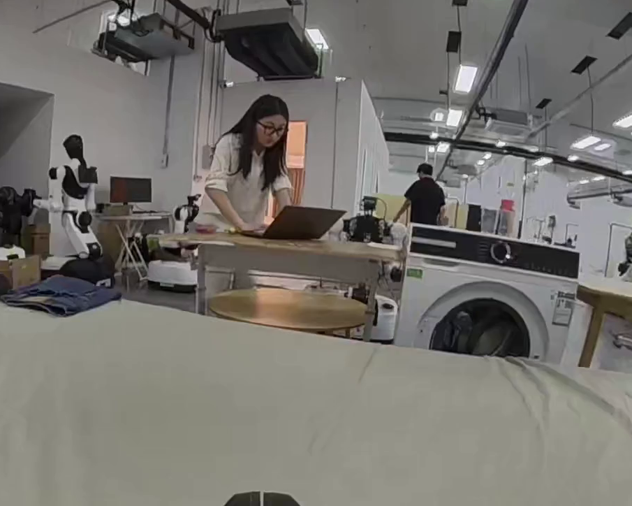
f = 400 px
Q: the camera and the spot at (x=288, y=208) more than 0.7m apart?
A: yes
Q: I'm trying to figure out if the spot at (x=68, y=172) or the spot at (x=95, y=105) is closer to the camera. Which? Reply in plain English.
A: Pretty sure it's the spot at (x=68, y=172).
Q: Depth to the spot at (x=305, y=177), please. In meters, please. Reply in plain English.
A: The spot at (x=305, y=177) sits about 6.32m away.
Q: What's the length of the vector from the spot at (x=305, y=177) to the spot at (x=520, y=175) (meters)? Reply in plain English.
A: It comes to 4.75m.
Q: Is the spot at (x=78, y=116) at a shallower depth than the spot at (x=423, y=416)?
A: no
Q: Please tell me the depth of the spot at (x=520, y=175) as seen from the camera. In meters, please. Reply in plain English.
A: Estimated at 7.78m.
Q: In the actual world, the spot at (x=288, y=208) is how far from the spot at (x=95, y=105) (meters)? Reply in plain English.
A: Roughly 4.76m.
